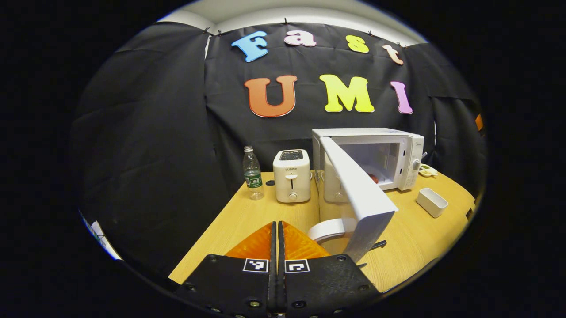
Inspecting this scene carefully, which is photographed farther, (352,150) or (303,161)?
(352,150)

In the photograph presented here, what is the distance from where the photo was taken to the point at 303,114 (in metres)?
0.82

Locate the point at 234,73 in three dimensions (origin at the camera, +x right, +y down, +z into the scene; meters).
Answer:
(-0.305, -0.649, 0.725)

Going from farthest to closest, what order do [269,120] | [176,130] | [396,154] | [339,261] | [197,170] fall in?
[269,120] → [197,170] → [176,130] → [396,154] → [339,261]

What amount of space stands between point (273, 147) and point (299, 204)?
0.48 meters

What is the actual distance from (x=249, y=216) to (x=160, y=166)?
539 millimetres

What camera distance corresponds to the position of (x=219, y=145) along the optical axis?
2.753 feet

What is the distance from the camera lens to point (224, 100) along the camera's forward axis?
0.76 meters

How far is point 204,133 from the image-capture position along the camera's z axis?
734 millimetres

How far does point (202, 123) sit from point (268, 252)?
84.8cm

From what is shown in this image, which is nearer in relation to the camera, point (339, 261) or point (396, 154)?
point (339, 261)

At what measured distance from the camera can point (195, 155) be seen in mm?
700

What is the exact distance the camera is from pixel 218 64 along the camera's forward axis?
678 millimetres

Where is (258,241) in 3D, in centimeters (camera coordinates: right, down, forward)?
(-1.9, 7.7, 10.1)

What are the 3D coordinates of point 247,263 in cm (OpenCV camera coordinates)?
(-2.0, 7.0, 6.2)

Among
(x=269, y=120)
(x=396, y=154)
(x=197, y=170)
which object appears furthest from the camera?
(x=269, y=120)

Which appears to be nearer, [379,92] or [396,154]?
[396,154]

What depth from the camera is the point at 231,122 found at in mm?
794

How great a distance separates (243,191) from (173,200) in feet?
1.41

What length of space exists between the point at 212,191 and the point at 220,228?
50.2 centimetres

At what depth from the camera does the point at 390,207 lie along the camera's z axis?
7.6 cm

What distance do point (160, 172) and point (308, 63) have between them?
1.16m

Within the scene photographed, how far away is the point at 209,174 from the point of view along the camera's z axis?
784mm
